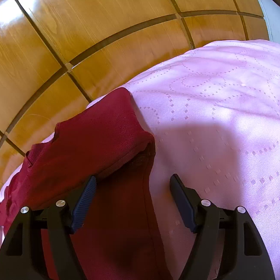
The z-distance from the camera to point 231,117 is 12.3 centimetres.
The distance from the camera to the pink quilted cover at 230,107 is 13.4 centimetres.
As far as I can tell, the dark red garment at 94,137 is 16.6 centimetres from the camera.
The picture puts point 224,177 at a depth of 9.1 centimetres.
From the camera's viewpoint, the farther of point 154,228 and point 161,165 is point 161,165.
